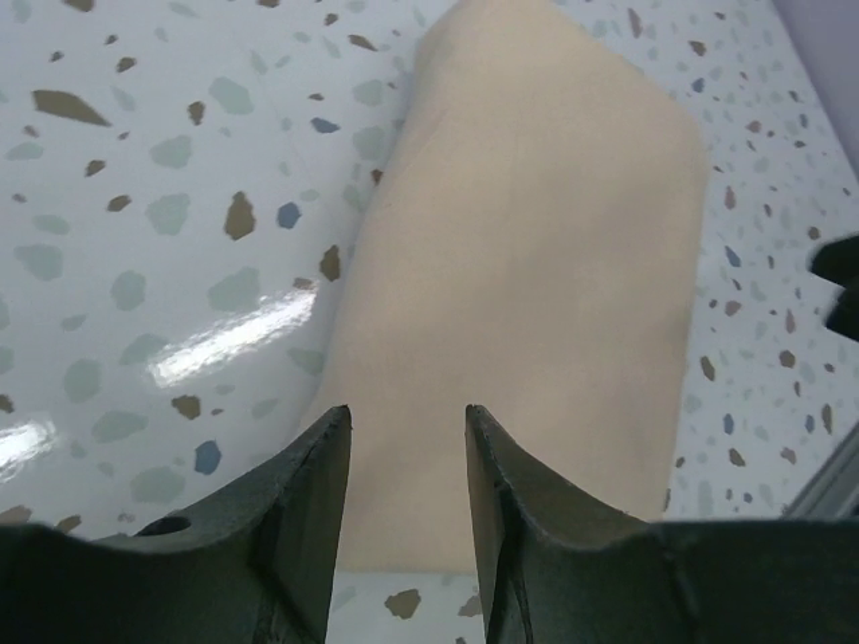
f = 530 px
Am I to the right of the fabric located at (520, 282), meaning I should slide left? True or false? false
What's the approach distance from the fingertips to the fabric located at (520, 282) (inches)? 4.1
